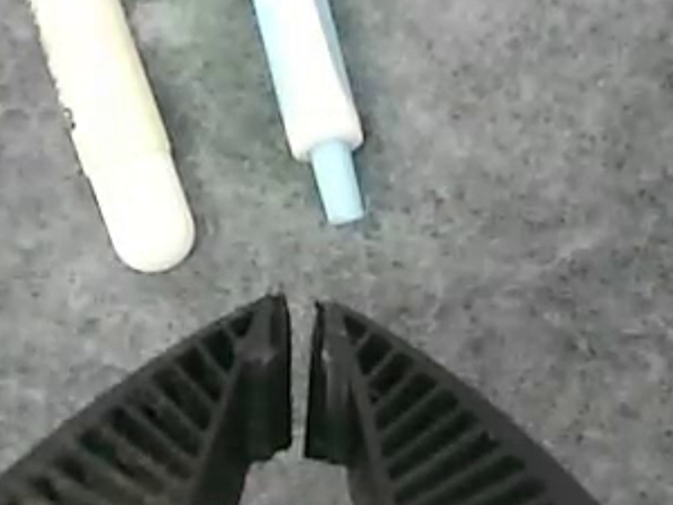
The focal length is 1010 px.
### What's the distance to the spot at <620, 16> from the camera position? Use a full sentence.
The distance from the camera to the spot at <620, 16> is 0.157 meters.

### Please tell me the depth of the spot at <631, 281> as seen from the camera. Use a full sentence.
The spot at <631, 281> appears at a camera distance of 0.153 meters.

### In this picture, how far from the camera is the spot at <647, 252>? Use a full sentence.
The distance between the lens and the spot at <647, 252> is 0.153 meters.

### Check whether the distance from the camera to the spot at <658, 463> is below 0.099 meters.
No.

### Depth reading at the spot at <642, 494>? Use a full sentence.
The photo places the spot at <642, 494> at a depth of 0.150 meters.

